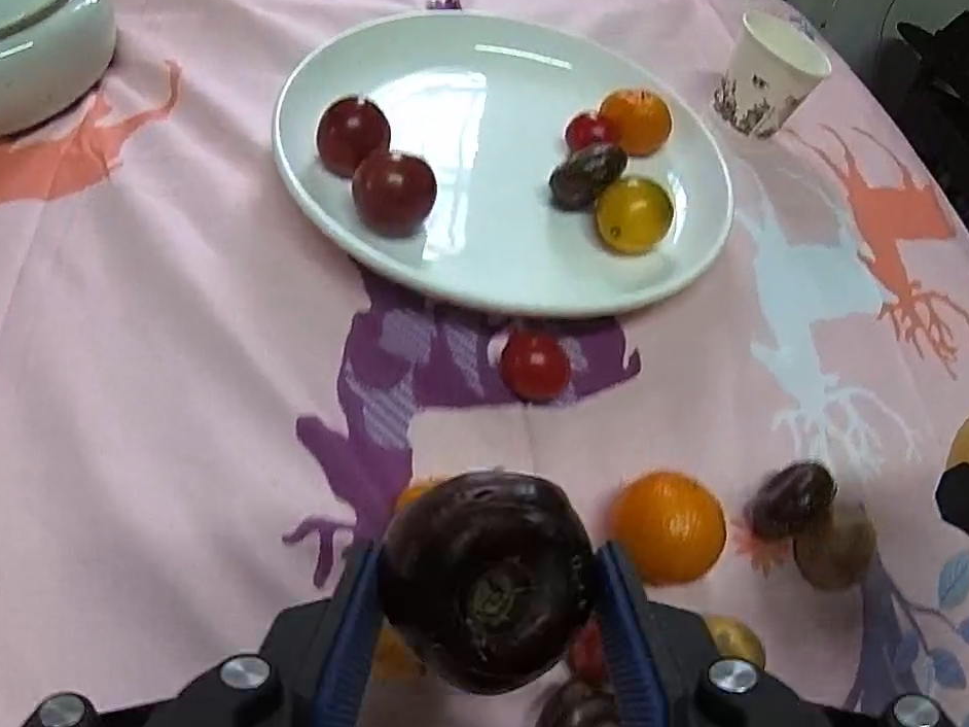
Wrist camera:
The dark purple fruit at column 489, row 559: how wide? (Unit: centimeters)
4

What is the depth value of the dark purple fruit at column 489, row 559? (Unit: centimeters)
11

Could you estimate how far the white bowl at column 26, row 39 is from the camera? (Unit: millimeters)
253

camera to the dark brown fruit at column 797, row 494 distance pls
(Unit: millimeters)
241

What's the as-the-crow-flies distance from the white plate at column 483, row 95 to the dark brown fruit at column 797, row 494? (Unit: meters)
0.30

